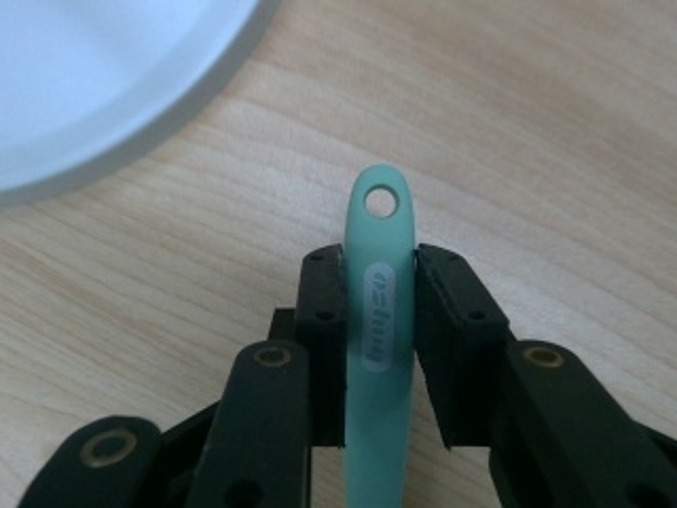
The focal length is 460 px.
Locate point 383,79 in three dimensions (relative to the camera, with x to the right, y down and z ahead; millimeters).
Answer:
(14, -52, 138)

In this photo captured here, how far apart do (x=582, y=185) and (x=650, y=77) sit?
0.04m

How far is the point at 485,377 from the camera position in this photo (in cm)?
7.6

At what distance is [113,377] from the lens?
13.0cm

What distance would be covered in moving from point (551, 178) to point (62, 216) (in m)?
0.14

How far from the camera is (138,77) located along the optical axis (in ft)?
0.42

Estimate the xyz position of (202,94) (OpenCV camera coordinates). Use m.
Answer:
(-0.039, -0.046, 0.133)

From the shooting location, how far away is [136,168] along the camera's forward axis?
13.7cm

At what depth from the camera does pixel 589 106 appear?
0.444ft

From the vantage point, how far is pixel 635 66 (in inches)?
5.37

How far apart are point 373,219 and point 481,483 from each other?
0.264 feet

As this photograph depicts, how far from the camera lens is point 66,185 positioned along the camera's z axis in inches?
5.24

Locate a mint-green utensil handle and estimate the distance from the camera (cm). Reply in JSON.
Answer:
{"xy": [379, 318], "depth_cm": 9.9}

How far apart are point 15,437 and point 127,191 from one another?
0.250 feet

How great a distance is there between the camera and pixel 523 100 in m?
0.14
